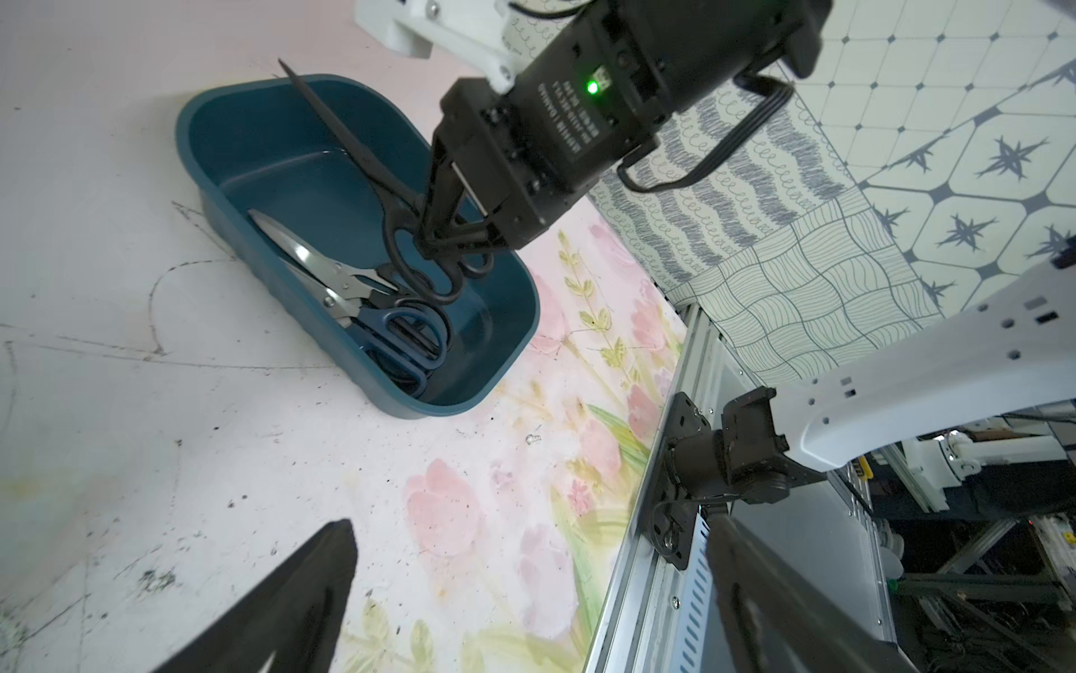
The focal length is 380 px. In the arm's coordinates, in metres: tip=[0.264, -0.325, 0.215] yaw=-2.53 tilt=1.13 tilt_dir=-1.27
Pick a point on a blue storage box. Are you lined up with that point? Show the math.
Blue storage box: at (263, 157)
Going straight down, the gripper lands at: (354, 567)
Error right in the picture ≈ -0.131 m
Error up in the picture ≈ 0.250 m
Picture right, in the arm's axes = (cos(yaw), sin(yaw)) = (cos(-2.53), sin(-2.53)) = (-0.819, -0.574)
Picture up, in the arm's axes = (-sin(yaw), cos(yaw)) = (0.574, -0.819)
Move = error right × picture right + error up × picture up = -0.131 × (-0.819, -0.574) + 0.250 × (0.574, -0.819) = (0.251, -0.130) m
New position = tip + move = (0.264, -0.325) + (0.251, -0.130) = (0.515, -0.455) m
Distance to move = √(0.251² + (-0.130)²) = 0.283 m
Lined up (within 0.02 m)? 0.283 ≥ 0.02, so no
